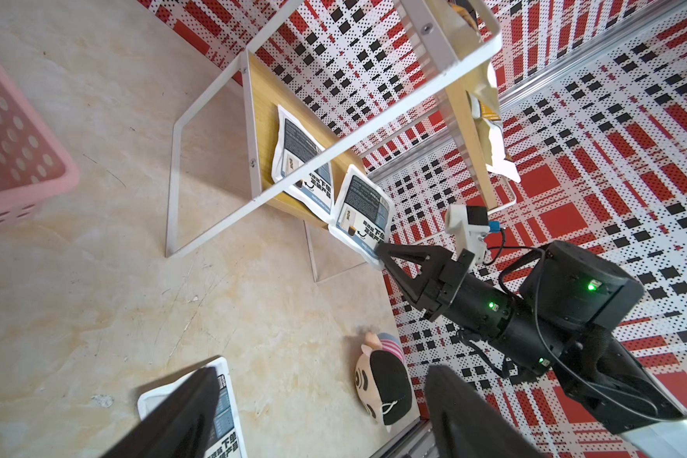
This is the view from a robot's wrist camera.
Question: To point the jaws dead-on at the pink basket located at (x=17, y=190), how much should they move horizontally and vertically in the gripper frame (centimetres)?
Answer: 19.5 centimeters to the left / 3.4 centimeters up

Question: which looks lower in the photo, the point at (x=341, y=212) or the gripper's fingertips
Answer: The gripper's fingertips

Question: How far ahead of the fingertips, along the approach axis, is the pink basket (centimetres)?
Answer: Roughly 9.9 centimeters

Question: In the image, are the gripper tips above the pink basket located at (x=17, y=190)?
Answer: No

